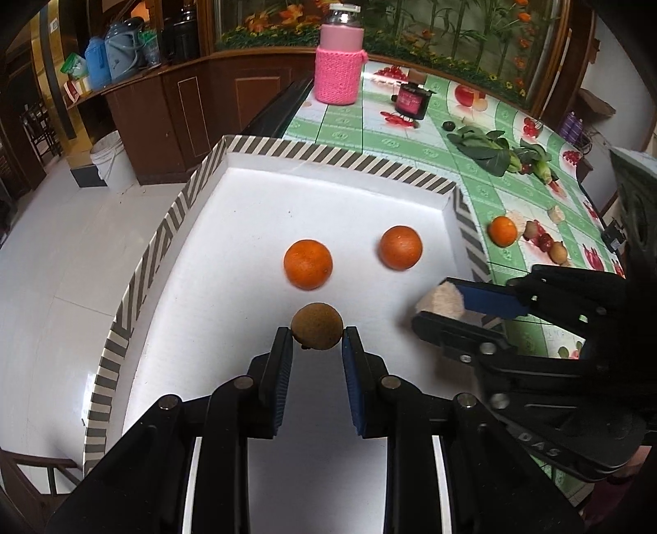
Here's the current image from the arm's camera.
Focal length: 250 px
- Is distance camera to pixel x=344, y=226 smaller than 320 millimetres?
= yes
- Distance of pixel x=150, y=146 from the lens? Use mm.
= 1100
- Pixel x=355, y=69 is how far from the camera? Use mm.
= 308
- How far into the scene is pixel x=470, y=272, counting from the camera? Use mm.
= 174
- distance from camera to pixel x=120, y=397? Use mm.
= 96
- Would you say pixel x=201, y=151 or pixel x=472, y=213 is farther from the camera?
= pixel x=201, y=151
- Tell me the distance between pixel x=472, y=213 and pixel x=344, y=226. Use mm.
= 160
